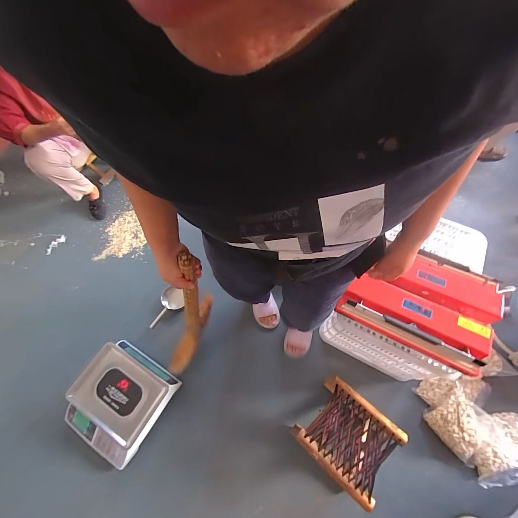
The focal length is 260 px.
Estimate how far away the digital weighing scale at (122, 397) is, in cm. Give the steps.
Edge pixels: (151, 357), (86, 442)
True size: about 42.4 cm
Apparent size = sqrt((151 - 86)^2 + (442 - 357)^2) = 107 px
Depth = focal length * true size / apparent size = 260 * 42.4 / 107 = 103.0 cm
